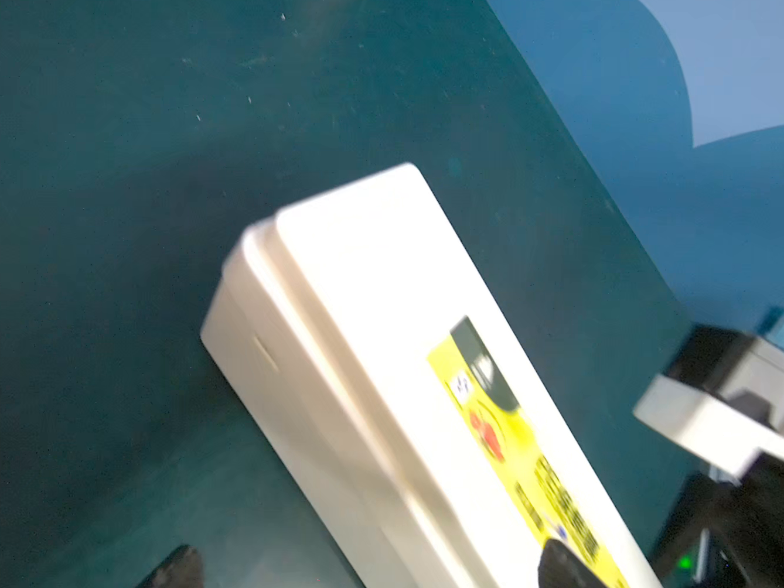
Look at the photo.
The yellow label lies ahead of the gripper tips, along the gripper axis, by 53 mm.
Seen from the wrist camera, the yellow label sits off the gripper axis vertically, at 16 mm up.
